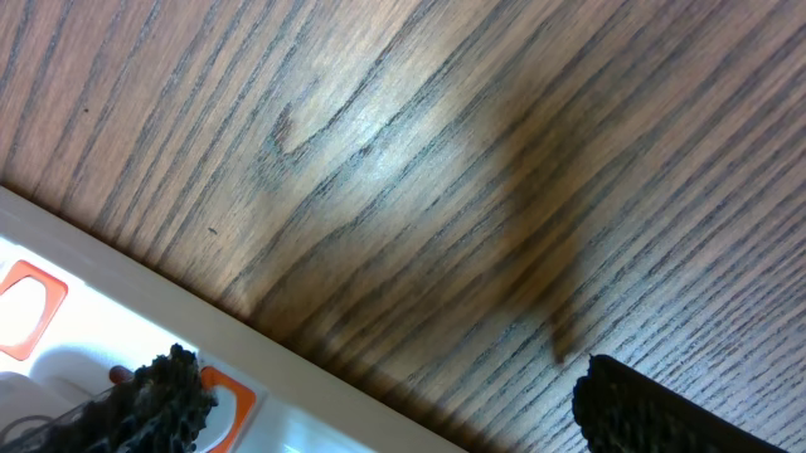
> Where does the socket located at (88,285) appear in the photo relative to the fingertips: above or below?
above
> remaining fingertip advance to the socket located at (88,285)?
~1.5 centimeters
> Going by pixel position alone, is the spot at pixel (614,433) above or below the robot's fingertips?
below
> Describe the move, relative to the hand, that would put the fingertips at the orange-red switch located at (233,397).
left 4.1 centimeters, down 1.0 centimeters and forward 0.2 centimeters
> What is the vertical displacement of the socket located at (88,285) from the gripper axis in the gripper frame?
up 1.4 centimeters
